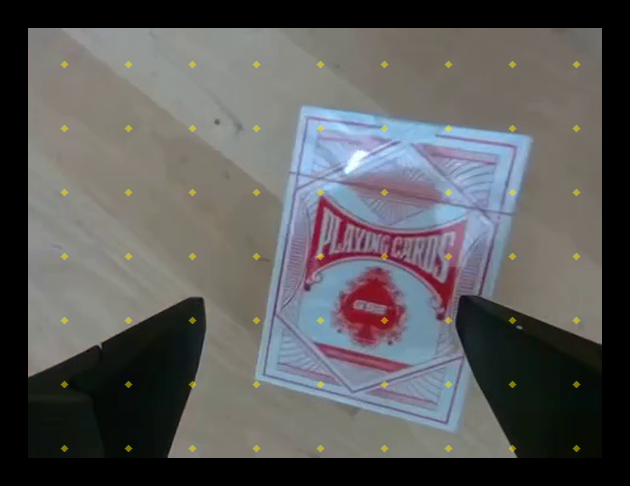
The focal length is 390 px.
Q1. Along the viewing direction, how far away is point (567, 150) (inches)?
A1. 4.8 inches.

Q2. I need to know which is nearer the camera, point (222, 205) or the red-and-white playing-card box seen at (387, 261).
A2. The red-and-white playing-card box seen at (387, 261).

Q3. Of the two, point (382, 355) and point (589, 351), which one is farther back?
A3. Point (382, 355).

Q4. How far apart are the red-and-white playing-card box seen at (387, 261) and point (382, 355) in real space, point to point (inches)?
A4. 1.1 inches.

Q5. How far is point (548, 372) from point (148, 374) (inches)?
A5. 3.0 inches.

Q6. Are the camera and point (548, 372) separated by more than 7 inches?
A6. No.

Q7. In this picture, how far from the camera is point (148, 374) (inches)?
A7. 2.8 inches.

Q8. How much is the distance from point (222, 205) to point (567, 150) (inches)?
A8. 4.5 inches.

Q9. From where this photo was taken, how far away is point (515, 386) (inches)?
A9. 3.3 inches.

